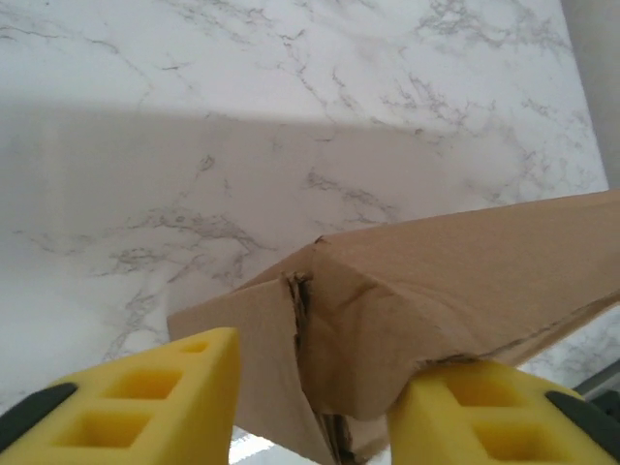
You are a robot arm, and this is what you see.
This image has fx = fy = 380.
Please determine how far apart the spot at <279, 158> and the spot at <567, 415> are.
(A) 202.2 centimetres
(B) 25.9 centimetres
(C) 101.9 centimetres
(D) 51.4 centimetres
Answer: (B) 25.9 centimetres
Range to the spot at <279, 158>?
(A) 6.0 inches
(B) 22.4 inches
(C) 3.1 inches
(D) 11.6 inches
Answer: (D) 11.6 inches
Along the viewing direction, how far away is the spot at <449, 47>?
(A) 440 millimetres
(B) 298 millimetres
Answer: (A) 440 millimetres
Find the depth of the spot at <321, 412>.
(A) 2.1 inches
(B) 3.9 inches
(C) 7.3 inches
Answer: (B) 3.9 inches
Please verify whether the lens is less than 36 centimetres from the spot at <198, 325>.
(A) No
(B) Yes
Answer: (B) Yes
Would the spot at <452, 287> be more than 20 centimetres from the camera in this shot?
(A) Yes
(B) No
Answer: (B) No
